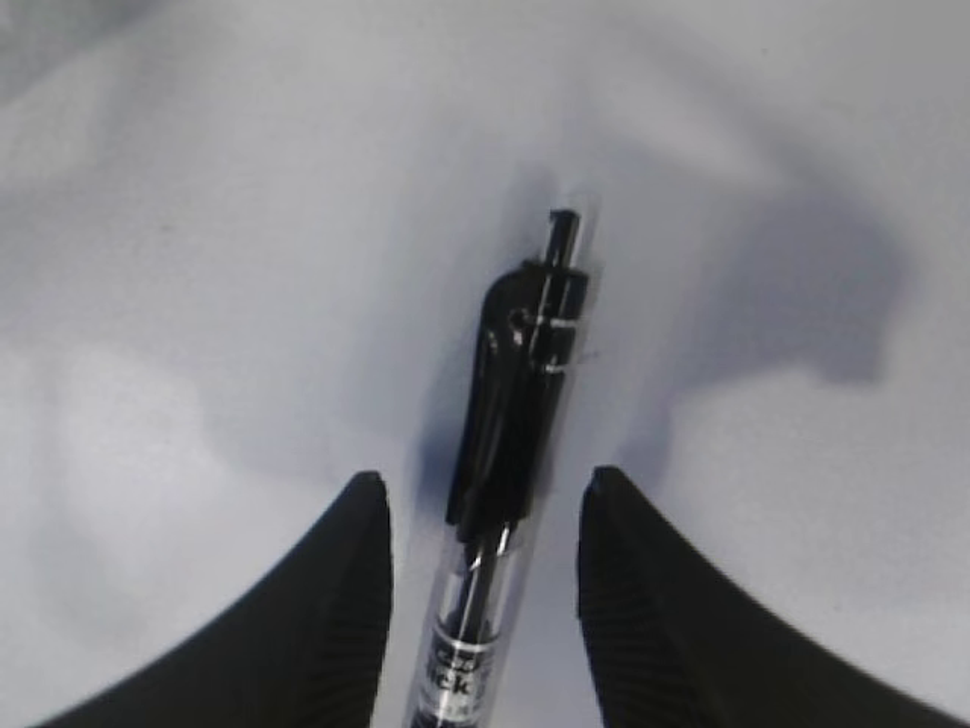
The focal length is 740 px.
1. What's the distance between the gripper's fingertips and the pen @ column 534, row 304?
0.03 m.
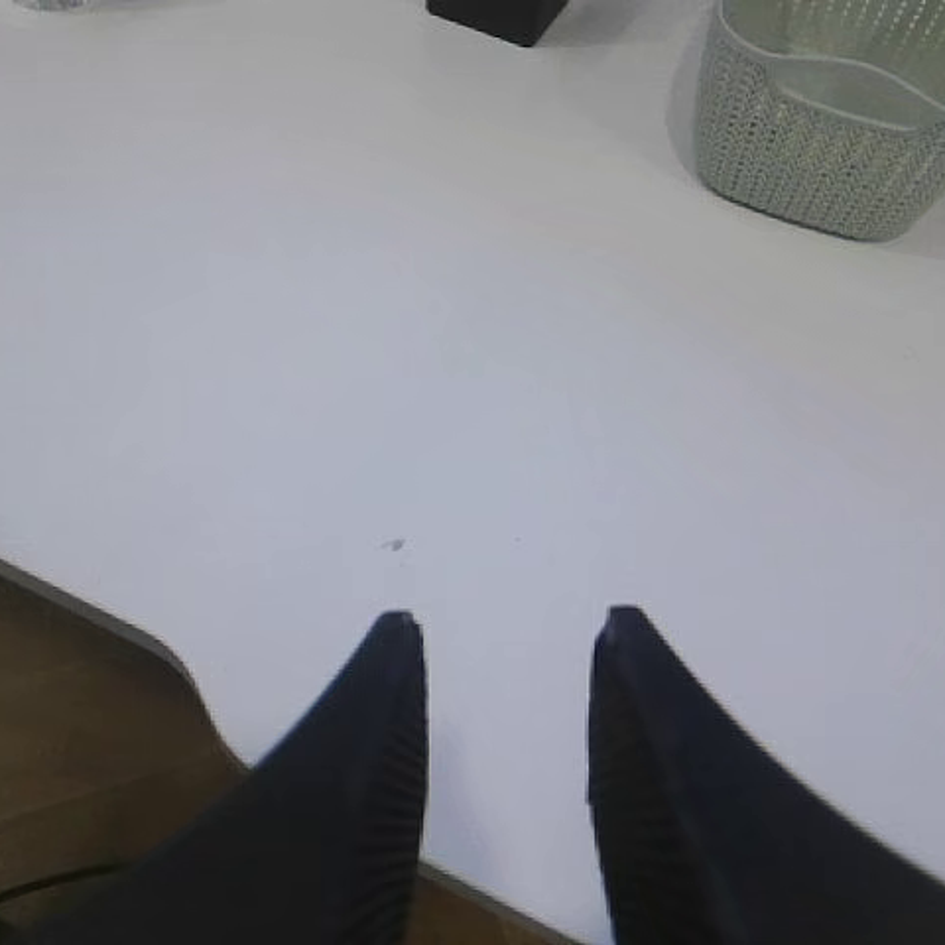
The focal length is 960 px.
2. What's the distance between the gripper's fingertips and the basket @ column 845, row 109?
0.42 m.
